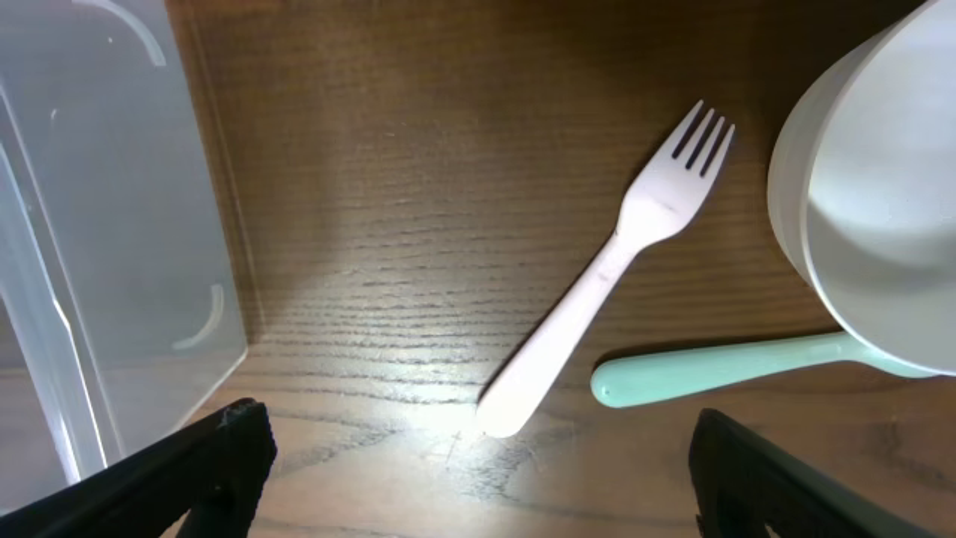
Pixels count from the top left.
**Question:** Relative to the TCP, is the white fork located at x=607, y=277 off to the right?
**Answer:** Yes.

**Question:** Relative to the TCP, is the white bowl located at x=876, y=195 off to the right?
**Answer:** Yes.

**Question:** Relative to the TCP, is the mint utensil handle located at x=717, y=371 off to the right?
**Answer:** Yes.

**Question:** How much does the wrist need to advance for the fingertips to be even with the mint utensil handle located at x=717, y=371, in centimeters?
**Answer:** 9.4 cm.

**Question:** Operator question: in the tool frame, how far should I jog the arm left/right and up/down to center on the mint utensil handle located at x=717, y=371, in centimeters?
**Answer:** 10.1 cm to the right; 5.2 cm down.

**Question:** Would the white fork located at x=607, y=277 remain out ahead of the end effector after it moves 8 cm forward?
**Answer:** Yes.

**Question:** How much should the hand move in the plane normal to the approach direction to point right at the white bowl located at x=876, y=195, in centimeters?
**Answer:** 15.1 cm to the right; 2.1 cm up.

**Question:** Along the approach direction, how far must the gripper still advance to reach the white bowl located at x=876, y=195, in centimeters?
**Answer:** 10.6 cm.

